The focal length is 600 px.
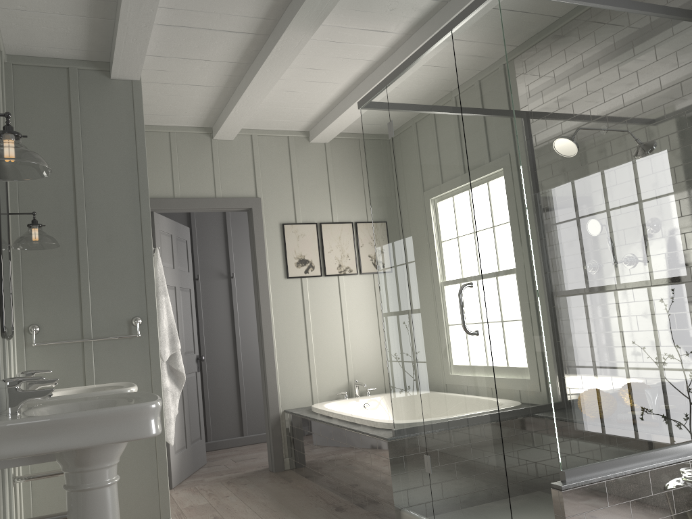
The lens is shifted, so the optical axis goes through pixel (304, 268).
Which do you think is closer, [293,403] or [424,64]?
[424,64]

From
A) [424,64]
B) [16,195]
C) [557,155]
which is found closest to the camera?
[557,155]

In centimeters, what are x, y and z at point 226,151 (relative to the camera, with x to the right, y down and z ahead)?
(-64, -96, 488)

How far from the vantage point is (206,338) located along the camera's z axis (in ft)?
19.5

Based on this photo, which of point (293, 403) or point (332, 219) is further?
point (332, 219)

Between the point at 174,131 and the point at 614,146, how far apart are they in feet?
10.8

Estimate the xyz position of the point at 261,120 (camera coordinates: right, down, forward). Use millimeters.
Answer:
(-339, -1191, 4800)

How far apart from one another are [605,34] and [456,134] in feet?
2.40

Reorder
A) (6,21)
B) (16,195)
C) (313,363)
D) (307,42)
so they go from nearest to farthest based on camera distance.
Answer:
(6,21) → (16,195) → (307,42) → (313,363)

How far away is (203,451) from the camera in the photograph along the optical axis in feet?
17.0

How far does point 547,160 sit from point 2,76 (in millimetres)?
2801

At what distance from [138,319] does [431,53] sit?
2.12m

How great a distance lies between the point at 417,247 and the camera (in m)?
2.94

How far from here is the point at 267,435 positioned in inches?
187

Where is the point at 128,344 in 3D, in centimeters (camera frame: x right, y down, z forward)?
(-101, 43, 343)

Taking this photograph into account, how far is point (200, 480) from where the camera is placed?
15.2ft

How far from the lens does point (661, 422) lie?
234cm

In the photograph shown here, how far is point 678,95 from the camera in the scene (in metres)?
2.63

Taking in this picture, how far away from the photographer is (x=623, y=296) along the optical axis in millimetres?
2356

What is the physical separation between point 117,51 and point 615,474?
3090 millimetres

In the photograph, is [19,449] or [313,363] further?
[313,363]

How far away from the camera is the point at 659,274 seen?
8.02ft

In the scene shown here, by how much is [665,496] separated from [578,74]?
1670 millimetres
